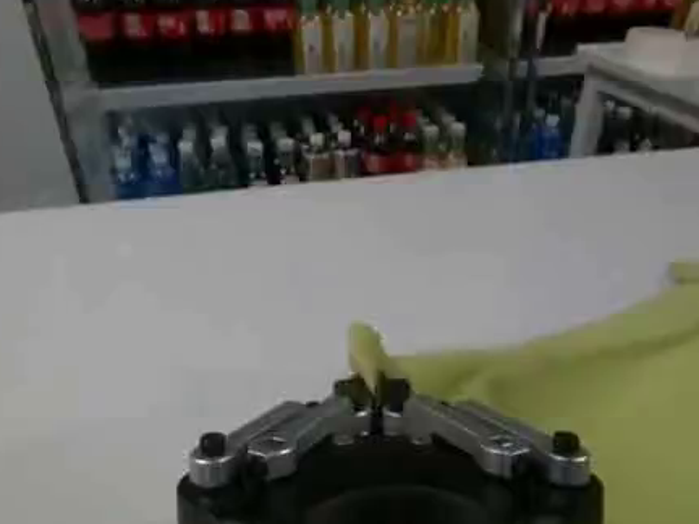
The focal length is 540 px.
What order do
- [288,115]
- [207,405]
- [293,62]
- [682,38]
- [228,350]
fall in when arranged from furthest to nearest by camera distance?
[288,115] > [293,62] > [682,38] > [228,350] > [207,405]

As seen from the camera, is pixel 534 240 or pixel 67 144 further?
pixel 67 144

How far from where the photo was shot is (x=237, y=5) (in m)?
1.07

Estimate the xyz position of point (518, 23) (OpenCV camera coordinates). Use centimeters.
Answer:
(35.5, -50.1, 111.7)

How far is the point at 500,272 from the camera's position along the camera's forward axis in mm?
399

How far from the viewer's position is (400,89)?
4.581 ft

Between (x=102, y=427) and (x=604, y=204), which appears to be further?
(x=604, y=204)

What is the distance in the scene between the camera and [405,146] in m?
1.29

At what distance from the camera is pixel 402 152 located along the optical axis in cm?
128.9

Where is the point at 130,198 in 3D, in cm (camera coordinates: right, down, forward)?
(-49.6, -14.4, 119.5)

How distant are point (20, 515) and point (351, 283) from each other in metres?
0.23

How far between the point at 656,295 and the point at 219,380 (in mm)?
295

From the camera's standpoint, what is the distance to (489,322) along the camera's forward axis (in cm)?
34.9

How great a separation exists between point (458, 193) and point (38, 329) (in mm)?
366

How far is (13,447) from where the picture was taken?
0.27 meters

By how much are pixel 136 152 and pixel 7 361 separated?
102.0cm

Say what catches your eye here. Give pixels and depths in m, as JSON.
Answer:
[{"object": "shirt", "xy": [662, 388], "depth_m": 0.292}]

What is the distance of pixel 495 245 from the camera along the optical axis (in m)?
0.43
